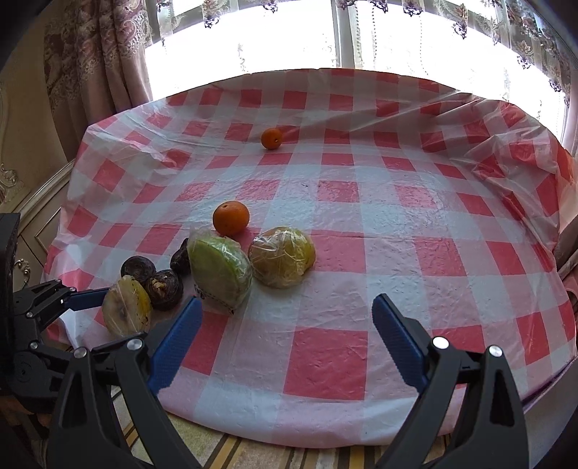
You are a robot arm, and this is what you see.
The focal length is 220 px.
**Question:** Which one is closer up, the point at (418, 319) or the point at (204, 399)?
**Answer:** the point at (204, 399)

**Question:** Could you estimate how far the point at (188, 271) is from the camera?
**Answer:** about 20.2 cm

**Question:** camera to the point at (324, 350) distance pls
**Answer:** about 14.7 cm

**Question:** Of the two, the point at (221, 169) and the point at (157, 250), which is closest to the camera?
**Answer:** the point at (157, 250)

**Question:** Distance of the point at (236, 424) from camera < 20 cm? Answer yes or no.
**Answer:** yes

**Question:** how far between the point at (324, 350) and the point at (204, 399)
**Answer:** about 9.7 cm

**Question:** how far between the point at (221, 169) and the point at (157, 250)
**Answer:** about 20.9 cm

